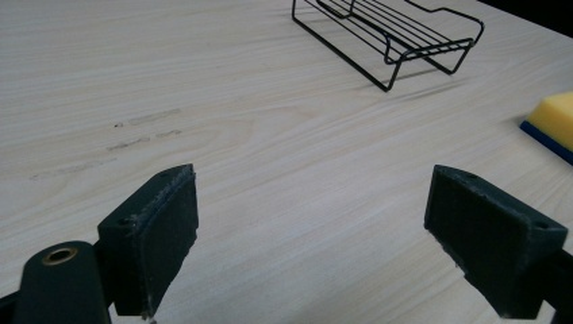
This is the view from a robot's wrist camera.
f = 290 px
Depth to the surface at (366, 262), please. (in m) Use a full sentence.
From the viewpoint of this photo, the surface at (366, 262) is 0.172 m away.
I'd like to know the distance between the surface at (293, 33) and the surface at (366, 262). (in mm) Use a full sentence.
The surface at (293, 33) and the surface at (366, 262) are 305 mm apart.
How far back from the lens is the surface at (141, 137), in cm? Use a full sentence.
Along the camera's viewing axis, the surface at (141, 137) is 22.2 cm out.
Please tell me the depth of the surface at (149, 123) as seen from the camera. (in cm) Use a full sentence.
The distance from the camera to the surface at (149, 123) is 23.3 cm.
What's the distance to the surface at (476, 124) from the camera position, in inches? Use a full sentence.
The distance between the lens and the surface at (476, 124) is 11.0 in.
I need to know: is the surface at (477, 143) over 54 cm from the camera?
No
